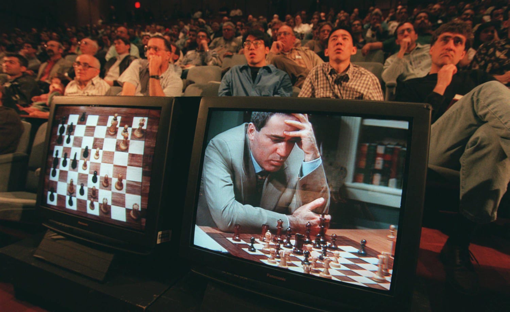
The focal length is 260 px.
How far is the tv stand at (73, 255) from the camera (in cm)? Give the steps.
Edges: (40, 242), (109, 268)
Actual size ≈ 25.2 cm
Size in pixels = sqrt((109 - 40)^2 + (268 - 242)^2) = 74 px
Distance = focal length * actual size / size in pixels = 260 * 25.2 / 74 = 88.5 cm
